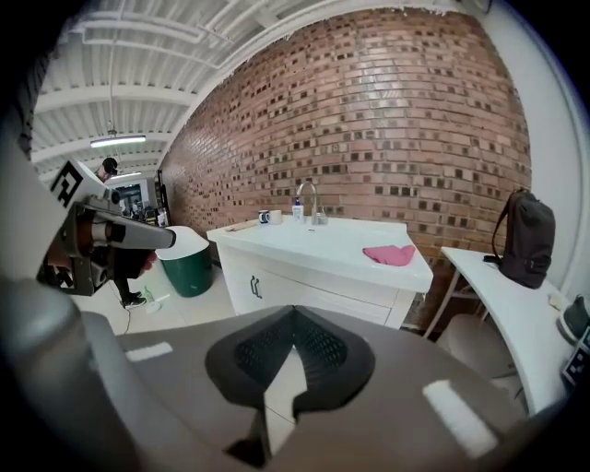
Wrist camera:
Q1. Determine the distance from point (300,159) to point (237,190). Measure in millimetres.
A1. 743 millimetres

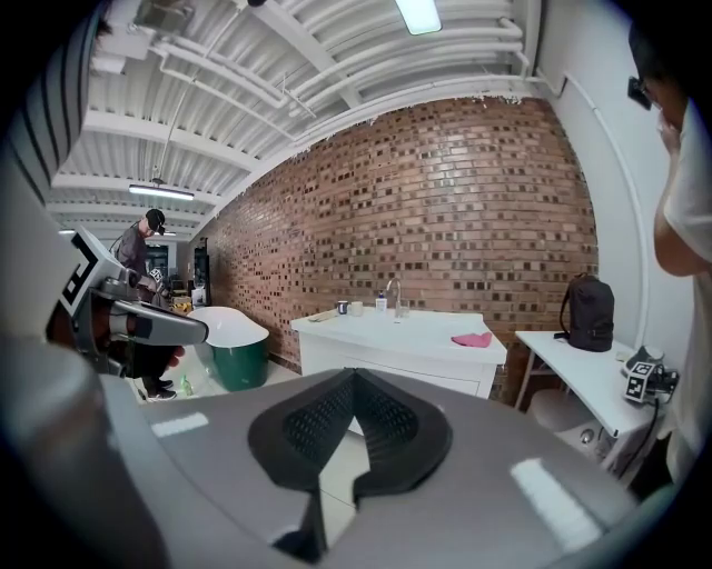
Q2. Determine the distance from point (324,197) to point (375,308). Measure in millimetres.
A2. 1072 millimetres

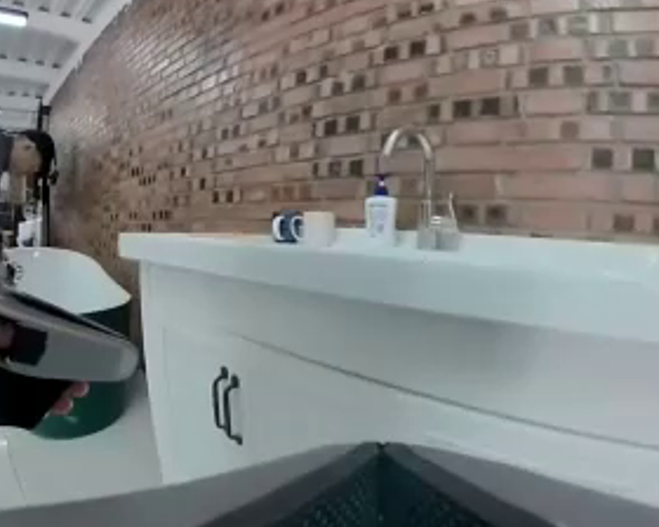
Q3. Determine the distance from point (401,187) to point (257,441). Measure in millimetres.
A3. 649 millimetres

